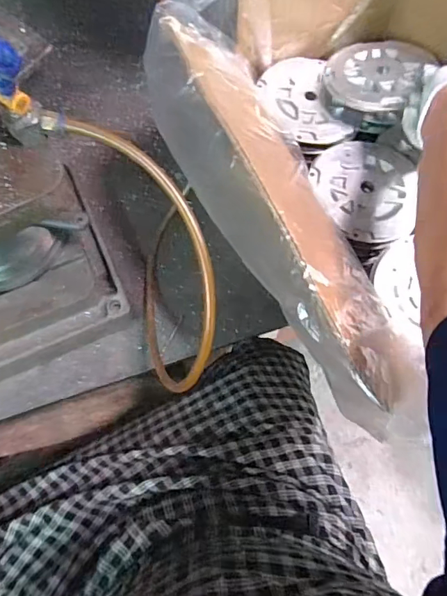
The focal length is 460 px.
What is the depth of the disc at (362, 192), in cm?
54.7
